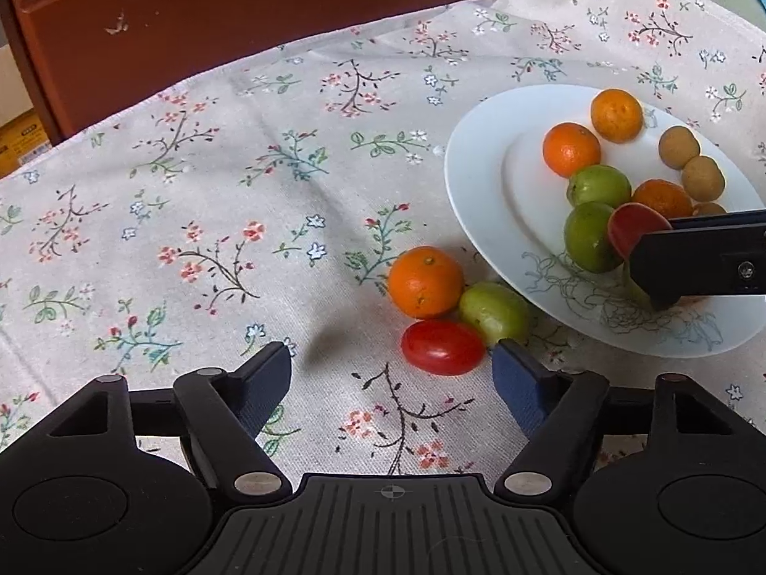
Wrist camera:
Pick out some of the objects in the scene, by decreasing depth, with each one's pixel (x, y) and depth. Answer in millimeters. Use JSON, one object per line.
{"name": "brown longan fruit", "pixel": [678, 145], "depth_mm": 240}
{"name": "brown longan fruit", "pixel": [702, 179], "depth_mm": 223}
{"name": "brown longan fruit", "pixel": [708, 208], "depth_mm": 198}

